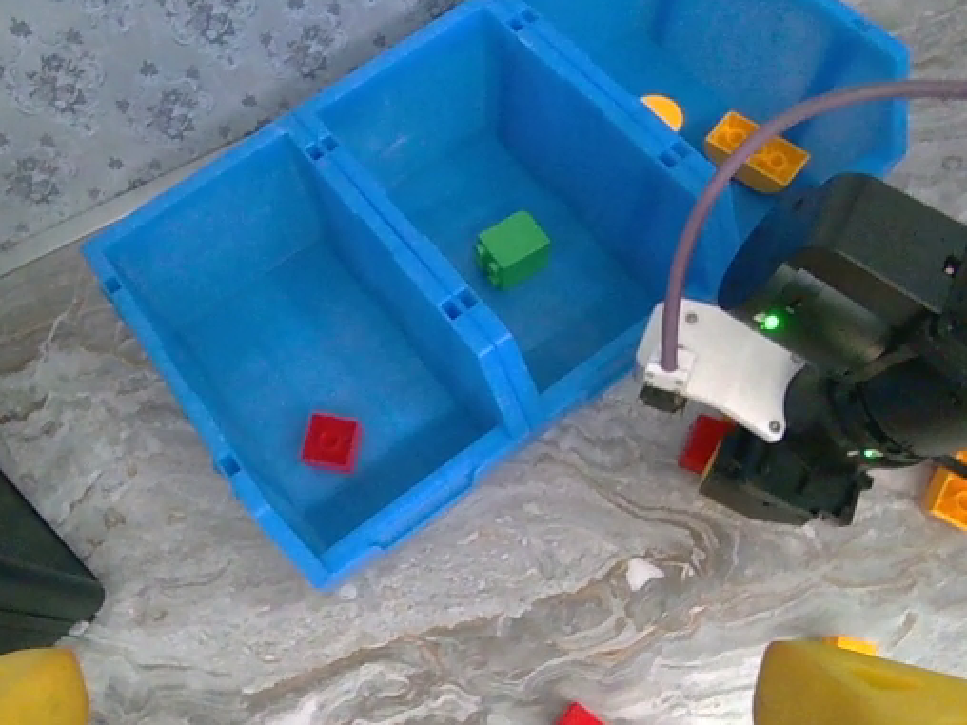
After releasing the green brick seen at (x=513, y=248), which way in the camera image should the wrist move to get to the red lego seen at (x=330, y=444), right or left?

left

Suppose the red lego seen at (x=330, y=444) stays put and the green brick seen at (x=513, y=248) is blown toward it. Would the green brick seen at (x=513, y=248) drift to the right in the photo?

no

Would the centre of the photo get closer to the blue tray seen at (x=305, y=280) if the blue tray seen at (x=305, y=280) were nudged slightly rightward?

yes

